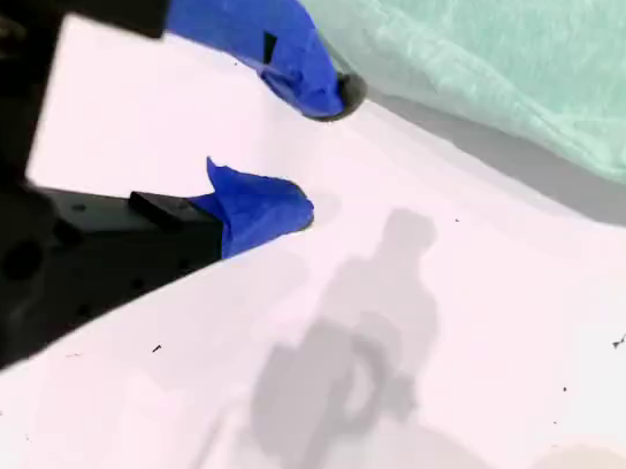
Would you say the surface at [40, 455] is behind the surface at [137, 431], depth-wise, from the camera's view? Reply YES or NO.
YES

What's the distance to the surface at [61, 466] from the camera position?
Approx. 20.4 centimetres

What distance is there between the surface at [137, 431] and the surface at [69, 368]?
Approx. 5.8 centimetres

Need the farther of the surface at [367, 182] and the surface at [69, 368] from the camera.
The surface at [69, 368]

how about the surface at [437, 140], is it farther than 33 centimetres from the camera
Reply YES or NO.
NO

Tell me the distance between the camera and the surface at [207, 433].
Approx. 16.6 centimetres

